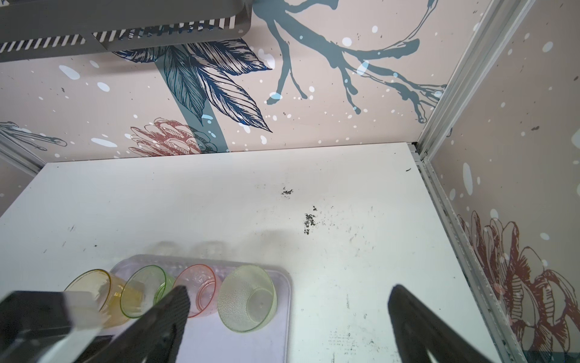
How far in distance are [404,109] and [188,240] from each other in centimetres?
59.7

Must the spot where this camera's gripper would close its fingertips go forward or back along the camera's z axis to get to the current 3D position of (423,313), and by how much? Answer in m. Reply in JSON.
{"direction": "back", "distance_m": 0.020}

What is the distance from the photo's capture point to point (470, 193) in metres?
0.437

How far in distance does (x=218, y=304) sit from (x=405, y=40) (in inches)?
21.17

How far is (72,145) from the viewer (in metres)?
0.613

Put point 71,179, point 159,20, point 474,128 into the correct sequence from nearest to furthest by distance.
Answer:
point 159,20
point 474,128
point 71,179

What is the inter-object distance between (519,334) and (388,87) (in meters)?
0.490

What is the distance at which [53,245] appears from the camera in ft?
1.581

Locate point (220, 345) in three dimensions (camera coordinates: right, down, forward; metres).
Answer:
(-0.118, 0.267, 0.348)

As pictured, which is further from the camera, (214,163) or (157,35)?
(214,163)

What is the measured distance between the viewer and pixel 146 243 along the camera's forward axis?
18.36 inches

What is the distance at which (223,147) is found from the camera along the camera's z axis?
61.5 centimetres

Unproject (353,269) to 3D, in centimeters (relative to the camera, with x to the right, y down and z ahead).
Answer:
(12.7, 16.8, 39.9)

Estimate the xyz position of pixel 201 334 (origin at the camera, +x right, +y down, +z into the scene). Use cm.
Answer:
(-15.4, 25.8, 35.9)

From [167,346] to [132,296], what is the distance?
37.6cm

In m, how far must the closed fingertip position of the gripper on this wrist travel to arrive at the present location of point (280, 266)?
0.341

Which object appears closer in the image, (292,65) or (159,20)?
(159,20)

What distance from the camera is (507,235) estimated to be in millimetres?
356

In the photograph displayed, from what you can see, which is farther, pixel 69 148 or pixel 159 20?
pixel 69 148

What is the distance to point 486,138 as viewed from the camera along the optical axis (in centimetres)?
39.1

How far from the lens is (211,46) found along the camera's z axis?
1.372 feet

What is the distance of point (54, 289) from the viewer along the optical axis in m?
0.426

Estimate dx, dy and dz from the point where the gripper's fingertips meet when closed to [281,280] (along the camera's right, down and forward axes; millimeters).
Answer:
(-13, 137, 303)

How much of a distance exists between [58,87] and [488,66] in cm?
92.7

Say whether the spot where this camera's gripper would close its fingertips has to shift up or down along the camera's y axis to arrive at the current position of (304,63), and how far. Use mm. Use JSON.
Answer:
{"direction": "up", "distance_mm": 280}

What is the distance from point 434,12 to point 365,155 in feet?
0.969

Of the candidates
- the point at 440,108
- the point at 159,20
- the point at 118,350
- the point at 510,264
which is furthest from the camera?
the point at 440,108
